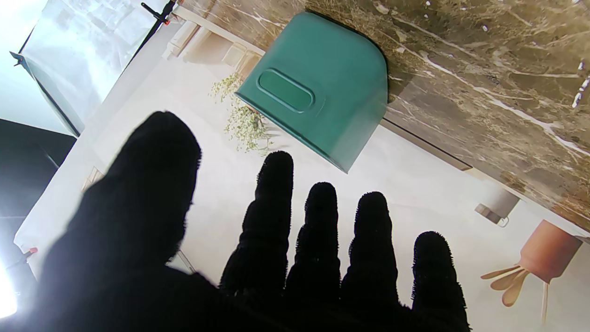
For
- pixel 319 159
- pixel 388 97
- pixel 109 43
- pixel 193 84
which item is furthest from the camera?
pixel 109 43

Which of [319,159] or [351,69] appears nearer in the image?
[351,69]

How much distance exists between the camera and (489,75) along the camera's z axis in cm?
23.2

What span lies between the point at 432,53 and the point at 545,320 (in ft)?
1.732

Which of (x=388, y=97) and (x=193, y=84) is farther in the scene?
(x=193, y=84)

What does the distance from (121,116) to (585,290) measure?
1.392 meters

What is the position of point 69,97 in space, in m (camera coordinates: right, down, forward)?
(-1.822, -0.550, 2.066)

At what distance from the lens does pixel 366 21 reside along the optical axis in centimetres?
28.0

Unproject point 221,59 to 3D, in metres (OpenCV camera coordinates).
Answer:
(-0.249, -0.362, 0.873)

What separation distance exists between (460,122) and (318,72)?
0.209 m

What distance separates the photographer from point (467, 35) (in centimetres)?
20.8

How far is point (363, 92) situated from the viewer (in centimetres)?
32.0

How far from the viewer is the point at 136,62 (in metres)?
1.054

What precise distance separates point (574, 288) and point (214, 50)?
109.6 centimetres

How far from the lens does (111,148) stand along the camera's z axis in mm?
991

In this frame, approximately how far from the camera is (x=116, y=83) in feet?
3.524

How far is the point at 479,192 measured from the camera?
527 mm

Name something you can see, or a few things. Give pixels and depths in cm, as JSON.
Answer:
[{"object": "container", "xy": [321, 91], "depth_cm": 29.9}]
